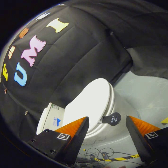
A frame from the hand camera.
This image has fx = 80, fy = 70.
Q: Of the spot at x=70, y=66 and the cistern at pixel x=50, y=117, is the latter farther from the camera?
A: no
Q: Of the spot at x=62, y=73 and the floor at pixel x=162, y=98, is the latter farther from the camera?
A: no
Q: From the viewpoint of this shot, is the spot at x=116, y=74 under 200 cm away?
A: yes
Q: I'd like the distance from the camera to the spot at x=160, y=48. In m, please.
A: approximately 0.321 m
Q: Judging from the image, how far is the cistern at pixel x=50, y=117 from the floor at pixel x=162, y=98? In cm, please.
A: approximately 96.4 cm
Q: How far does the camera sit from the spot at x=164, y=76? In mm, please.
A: approximately 441 mm
